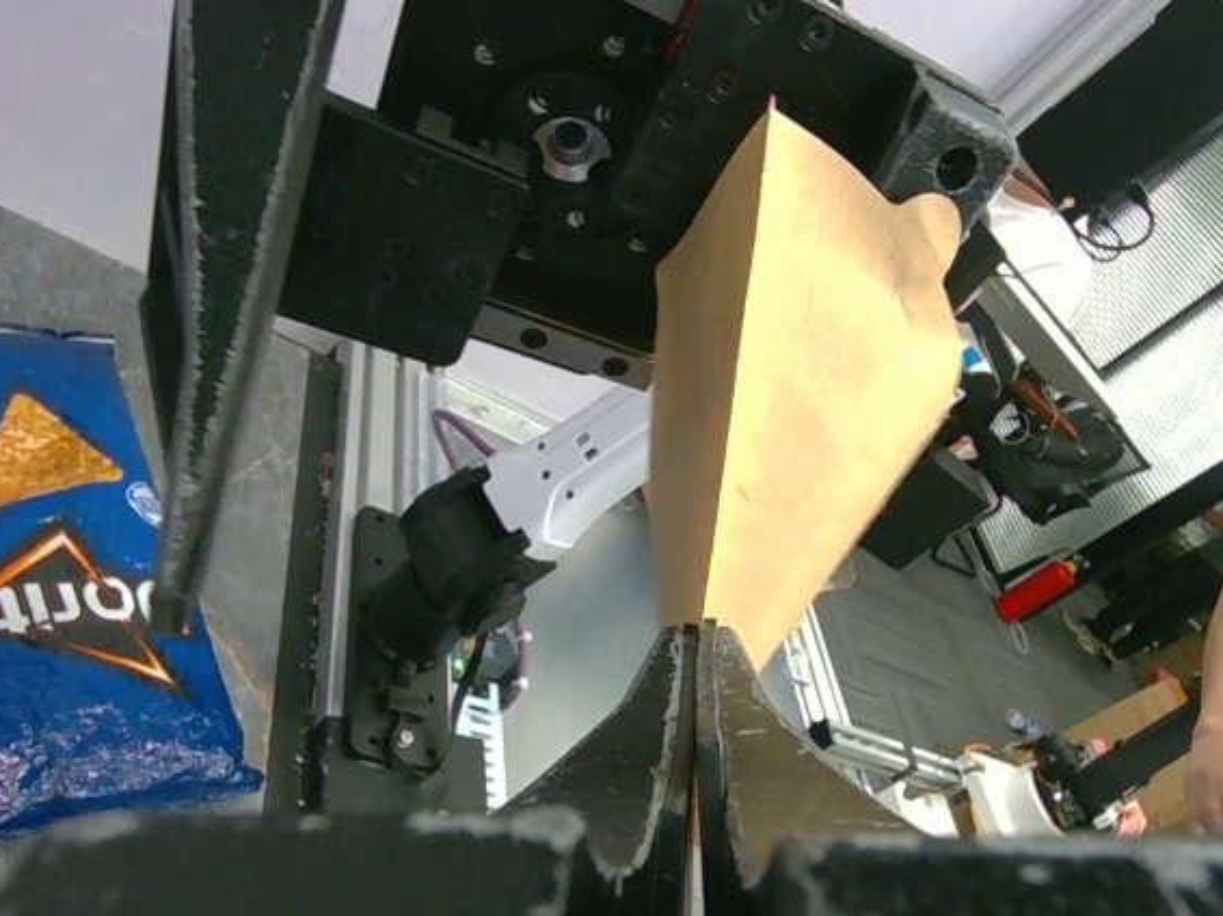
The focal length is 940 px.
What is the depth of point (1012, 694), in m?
3.71
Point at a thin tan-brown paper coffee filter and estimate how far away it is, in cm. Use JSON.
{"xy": [804, 322], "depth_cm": 15.9}
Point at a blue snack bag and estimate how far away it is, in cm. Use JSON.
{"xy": [3, 711], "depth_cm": 40.1}
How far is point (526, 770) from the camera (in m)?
0.66
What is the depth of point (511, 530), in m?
0.54
